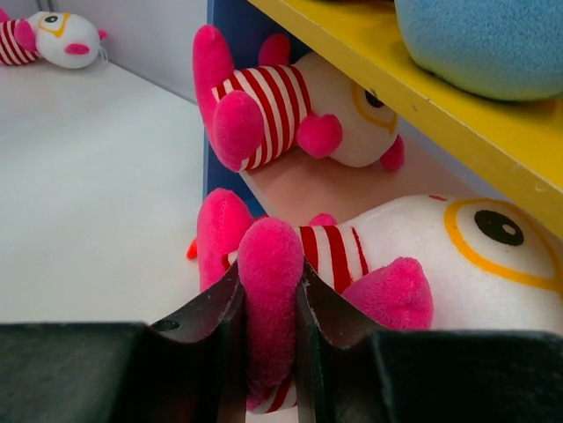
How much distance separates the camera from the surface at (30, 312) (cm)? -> Approx. 31.6 cm
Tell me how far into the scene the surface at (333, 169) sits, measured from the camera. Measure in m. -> Approx. 0.309 m
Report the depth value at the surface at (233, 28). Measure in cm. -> Approx. 28.8 cm
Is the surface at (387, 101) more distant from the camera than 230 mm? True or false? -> False
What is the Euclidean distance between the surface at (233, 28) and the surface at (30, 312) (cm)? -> Approx. 31.4 cm
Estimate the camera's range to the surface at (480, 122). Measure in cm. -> Approx. 12.2 cm
